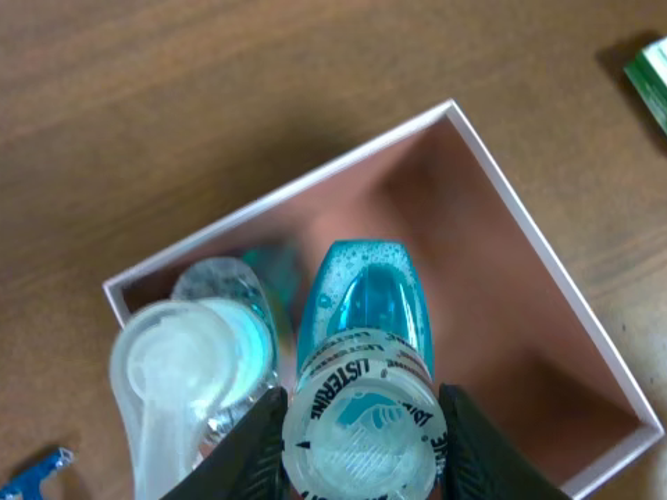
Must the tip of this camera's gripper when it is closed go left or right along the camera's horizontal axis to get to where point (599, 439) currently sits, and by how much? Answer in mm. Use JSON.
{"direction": "right", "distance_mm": 126}

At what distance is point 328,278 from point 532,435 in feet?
0.694

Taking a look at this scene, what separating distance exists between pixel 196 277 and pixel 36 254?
167mm

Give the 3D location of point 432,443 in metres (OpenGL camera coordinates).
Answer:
(0.017, -0.034, -0.077)

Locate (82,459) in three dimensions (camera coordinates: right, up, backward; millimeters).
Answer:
(-153, -128, -286)

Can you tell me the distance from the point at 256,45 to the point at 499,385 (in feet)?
0.972

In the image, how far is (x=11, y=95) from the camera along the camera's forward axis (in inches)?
13.02

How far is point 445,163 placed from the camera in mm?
272

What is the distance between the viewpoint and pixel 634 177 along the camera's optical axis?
0.316m

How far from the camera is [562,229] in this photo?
310 millimetres

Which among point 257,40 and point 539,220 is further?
point 257,40

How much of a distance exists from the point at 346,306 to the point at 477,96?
0.262m

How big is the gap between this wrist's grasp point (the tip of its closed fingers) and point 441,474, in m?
0.022

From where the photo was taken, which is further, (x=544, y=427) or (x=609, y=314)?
(x=609, y=314)

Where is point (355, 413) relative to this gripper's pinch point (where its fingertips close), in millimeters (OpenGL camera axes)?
(-3, 6, 17)

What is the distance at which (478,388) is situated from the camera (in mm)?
289

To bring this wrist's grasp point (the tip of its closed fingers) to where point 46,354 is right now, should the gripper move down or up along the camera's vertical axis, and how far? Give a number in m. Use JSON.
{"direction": "down", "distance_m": 0.033}

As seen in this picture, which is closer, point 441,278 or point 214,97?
point 441,278

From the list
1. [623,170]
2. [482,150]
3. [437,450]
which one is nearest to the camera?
[437,450]

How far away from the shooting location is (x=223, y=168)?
0.319m

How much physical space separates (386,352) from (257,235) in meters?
0.200

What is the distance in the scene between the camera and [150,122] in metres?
0.326

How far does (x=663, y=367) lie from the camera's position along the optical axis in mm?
291

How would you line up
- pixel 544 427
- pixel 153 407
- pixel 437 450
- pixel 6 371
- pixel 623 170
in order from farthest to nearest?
pixel 623 170
pixel 6 371
pixel 544 427
pixel 153 407
pixel 437 450

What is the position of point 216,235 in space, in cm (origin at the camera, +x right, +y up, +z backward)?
(-5.8, 0.7, -23.1)

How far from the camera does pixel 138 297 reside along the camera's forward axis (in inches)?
9.15

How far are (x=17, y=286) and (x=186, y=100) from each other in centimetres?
16.6
